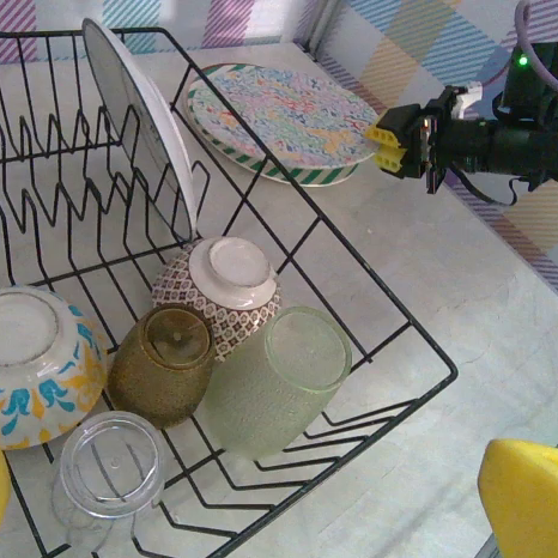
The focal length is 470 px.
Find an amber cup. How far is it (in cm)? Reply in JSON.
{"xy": [158, 377], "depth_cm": 29.3}
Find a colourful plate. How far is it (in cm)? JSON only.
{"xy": [313, 122], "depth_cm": 63.9}
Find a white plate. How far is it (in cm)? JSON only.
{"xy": [121, 71], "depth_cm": 34.8}
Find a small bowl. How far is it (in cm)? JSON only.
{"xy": [14, 364], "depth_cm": 28.2}
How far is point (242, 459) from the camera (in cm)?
37.5
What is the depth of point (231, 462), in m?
0.371
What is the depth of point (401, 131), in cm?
53.5
